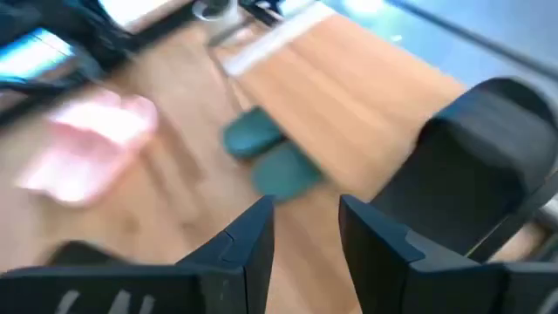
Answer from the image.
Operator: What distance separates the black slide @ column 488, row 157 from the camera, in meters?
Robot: 0.247
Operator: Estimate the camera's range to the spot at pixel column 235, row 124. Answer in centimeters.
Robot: 51.2
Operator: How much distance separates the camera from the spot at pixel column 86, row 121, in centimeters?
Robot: 55.1
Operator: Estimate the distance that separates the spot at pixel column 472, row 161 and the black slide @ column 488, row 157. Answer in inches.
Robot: 0.5
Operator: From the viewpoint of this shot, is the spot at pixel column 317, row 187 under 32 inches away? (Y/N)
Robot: Y
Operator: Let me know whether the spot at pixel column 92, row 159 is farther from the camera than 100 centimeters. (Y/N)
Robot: N
